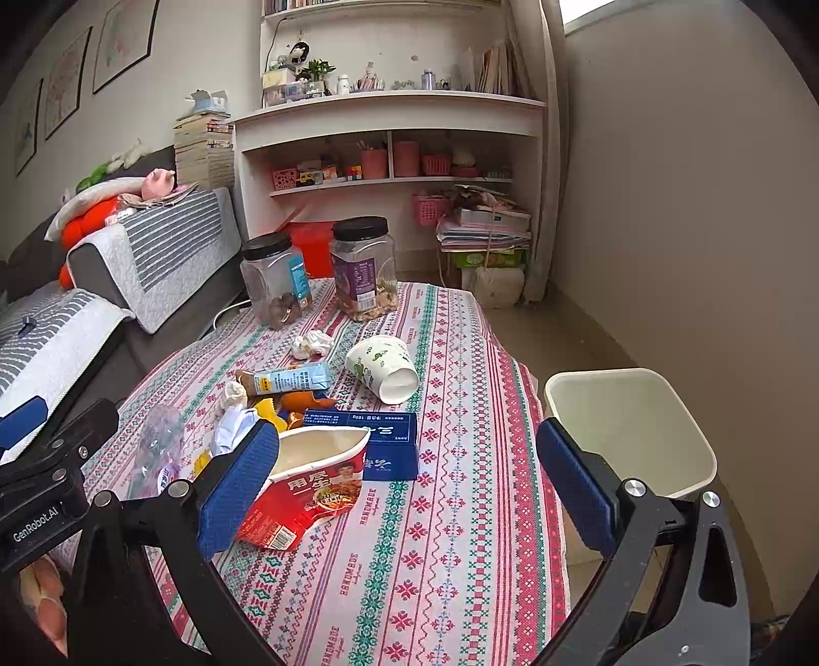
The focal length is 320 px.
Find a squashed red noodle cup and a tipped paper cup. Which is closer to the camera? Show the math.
Squashed red noodle cup: at (307, 481), depth: about 21.9 cm
Tipped paper cup: at (385, 366), depth: about 36.4 cm
Compare the depths: 21.9 < 36.4
Answer: squashed red noodle cup
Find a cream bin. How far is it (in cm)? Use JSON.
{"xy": [634, 424], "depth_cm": 41.5}
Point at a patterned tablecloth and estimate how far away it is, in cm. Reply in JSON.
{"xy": [435, 563], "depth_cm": 21.1}
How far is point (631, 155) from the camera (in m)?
0.58
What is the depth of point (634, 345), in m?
0.69
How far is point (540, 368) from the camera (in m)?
0.83
